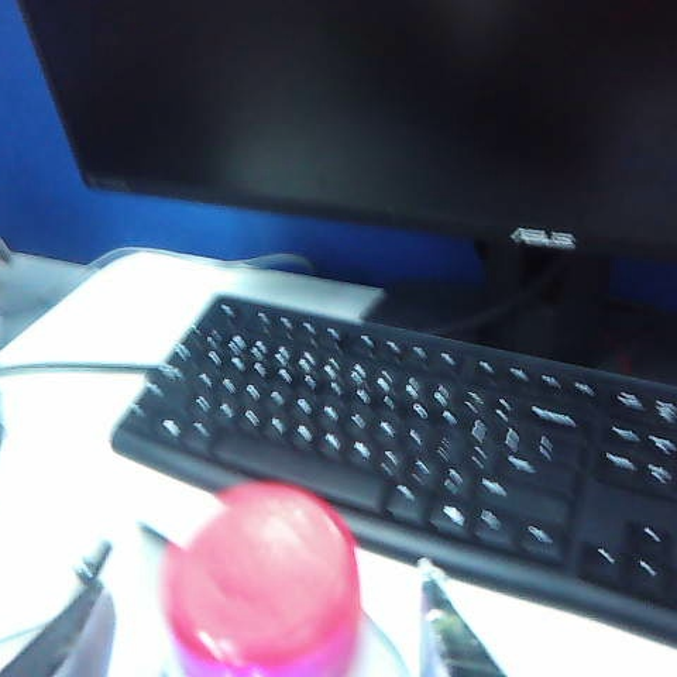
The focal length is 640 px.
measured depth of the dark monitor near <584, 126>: 0.295 m
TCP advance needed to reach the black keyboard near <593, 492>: 0.192 m
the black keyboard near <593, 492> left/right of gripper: right
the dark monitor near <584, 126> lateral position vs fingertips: right 0.123 m
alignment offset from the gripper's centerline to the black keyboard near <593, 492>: right 0.149 m, down 0.171 m
